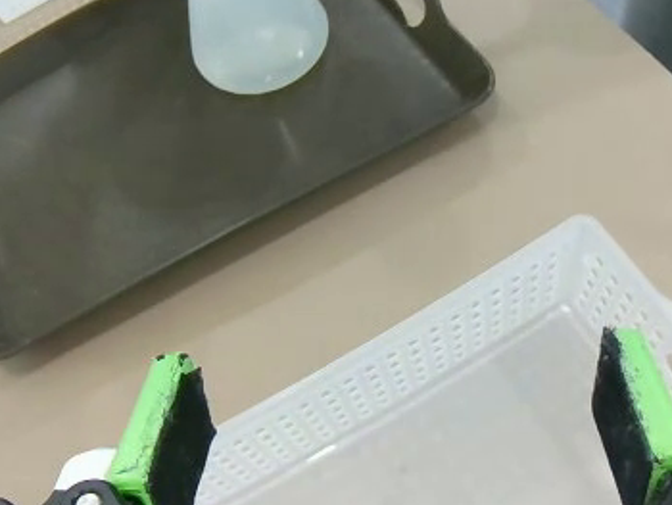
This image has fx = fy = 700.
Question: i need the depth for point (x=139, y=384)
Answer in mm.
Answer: about 410 mm

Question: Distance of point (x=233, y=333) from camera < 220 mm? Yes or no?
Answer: no

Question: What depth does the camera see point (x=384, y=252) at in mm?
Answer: about 424 mm

